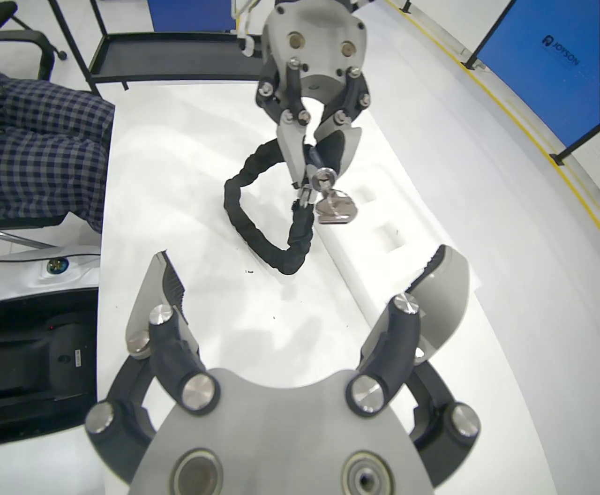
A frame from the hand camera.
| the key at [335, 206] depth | 133 mm |
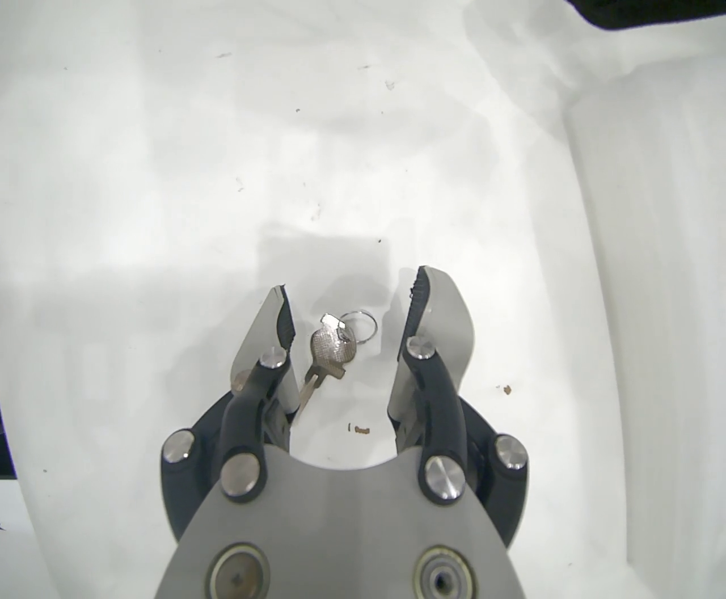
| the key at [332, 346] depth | 142 mm |
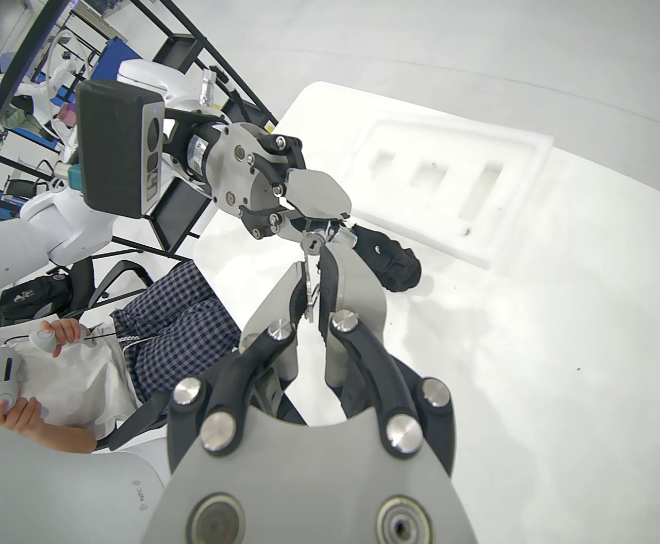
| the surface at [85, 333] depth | 719 mm |
